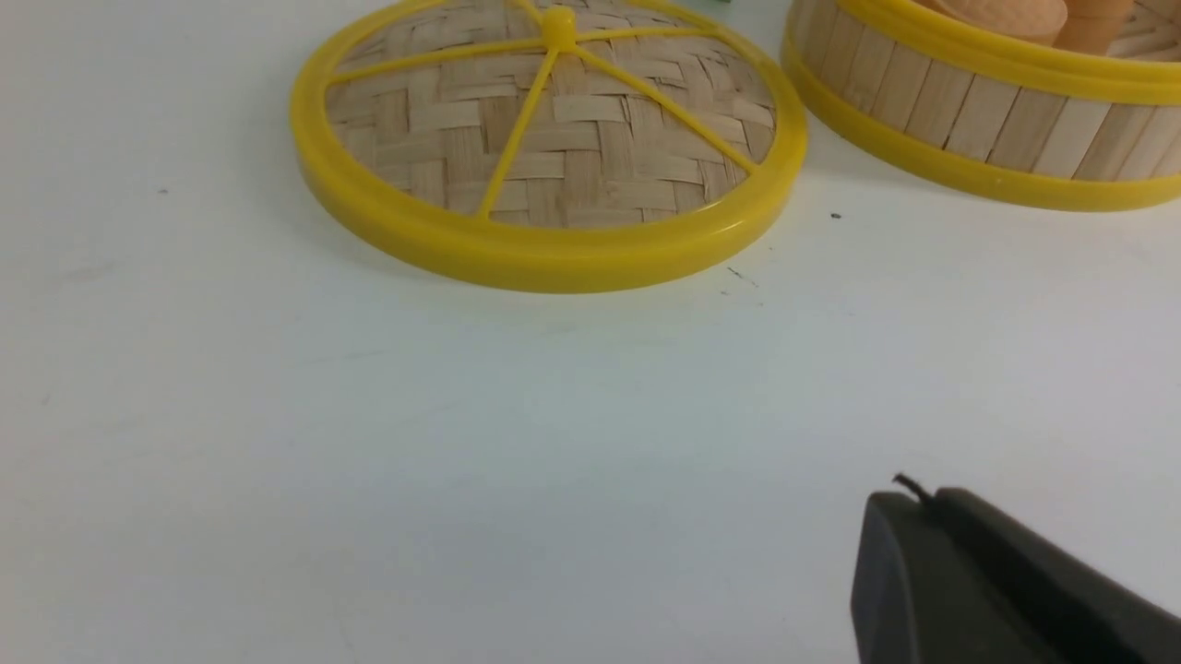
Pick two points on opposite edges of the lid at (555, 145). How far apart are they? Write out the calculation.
Actual span ≈ 20.7 cm
Edge pixels: (299, 145), (803, 145)
Apparent span = 803 - 299 = 504 px
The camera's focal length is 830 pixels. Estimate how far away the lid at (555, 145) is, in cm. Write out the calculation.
Distance from the camera = focal length × actual span / apparent span = 830 × 20.7 / 504 = 34.1 cm
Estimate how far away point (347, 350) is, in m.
0.276
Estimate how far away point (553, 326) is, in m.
0.293
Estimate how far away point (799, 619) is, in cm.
22.4
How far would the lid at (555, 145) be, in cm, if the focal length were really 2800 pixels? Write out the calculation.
Distance from the camera = focal length × actual span / apparent span = 2800 × 20.7 / 504 = 115.0 cm
